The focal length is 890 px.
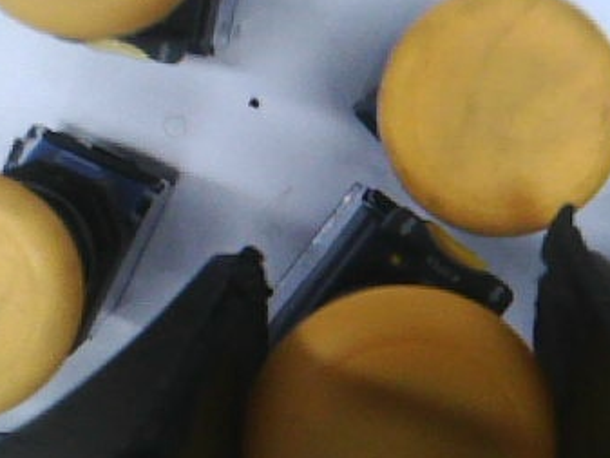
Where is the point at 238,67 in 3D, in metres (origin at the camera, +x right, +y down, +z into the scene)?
(-0.016, -0.037, 0.204)

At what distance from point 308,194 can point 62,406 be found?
127 mm

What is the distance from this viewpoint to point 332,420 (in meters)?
0.111

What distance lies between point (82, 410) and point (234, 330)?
32 millimetres

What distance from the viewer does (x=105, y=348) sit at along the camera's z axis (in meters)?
0.217

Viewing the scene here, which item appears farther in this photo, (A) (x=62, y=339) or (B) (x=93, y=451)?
(A) (x=62, y=339)

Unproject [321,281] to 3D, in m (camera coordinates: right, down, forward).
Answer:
(0.003, 0.009, 0.159)

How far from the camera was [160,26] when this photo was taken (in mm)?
166

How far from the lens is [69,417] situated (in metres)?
0.084

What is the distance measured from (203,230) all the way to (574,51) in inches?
4.27

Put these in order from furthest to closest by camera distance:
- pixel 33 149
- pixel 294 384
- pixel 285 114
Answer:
pixel 285 114 > pixel 33 149 > pixel 294 384

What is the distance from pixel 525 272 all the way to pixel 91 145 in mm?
103

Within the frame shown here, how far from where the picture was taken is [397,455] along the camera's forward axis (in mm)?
110

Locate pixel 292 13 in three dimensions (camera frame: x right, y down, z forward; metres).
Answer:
(-0.003, -0.049, 0.202)

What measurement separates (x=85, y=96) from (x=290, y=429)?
11.9 cm

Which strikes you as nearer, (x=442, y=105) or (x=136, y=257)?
(x=442, y=105)

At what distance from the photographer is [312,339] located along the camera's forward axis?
4.46 inches

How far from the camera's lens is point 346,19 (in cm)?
20.1

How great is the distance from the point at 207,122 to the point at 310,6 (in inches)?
1.41

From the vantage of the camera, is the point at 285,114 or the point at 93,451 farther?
the point at 285,114

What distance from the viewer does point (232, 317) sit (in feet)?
0.373

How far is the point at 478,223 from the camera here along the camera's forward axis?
135mm

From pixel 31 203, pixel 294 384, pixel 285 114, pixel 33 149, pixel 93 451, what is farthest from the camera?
pixel 285 114
